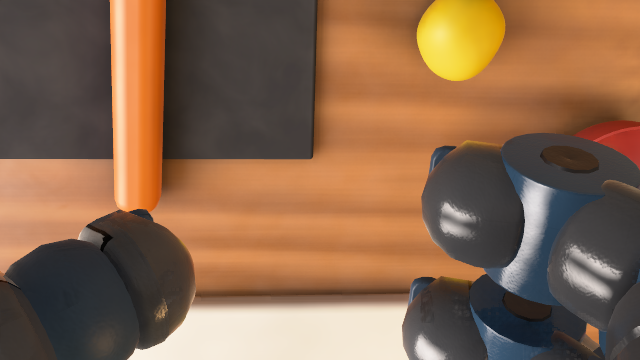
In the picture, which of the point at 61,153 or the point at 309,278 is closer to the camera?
the point at 61,153

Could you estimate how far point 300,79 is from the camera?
0.402 m

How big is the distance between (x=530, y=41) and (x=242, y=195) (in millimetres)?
250

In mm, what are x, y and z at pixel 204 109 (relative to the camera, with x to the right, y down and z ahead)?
(-85, -52, 409)

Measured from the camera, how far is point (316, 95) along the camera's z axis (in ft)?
1.368

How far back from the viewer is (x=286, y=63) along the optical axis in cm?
39.5

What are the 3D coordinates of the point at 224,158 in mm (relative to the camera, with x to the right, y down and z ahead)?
(-74, -17, 431)

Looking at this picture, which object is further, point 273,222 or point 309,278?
point 309,278

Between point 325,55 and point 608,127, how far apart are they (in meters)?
0.211

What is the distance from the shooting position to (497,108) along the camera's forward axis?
43.1cm

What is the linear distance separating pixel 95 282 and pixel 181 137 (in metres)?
0.345

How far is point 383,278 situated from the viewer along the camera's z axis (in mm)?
510

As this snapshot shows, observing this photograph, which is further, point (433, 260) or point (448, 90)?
point (433, 260)

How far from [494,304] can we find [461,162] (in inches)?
1.20

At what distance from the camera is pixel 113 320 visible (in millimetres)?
85

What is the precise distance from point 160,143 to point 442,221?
34.6 centimetres

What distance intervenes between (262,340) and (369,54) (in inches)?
10.84

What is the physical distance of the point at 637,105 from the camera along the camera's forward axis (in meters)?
0.436

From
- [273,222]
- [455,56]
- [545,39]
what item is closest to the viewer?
[455,56]

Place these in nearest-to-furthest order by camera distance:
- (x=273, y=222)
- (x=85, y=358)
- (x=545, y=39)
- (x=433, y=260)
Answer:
1. (x=85, y=358)
2. (x=545, y=39)
3. (x=273, y=222)
4. (x=433, y=260)

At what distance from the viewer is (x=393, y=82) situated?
0.415 meters

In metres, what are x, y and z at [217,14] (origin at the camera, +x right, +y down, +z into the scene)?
(-0.069, -0.112, 0.376)

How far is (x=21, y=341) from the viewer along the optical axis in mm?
75
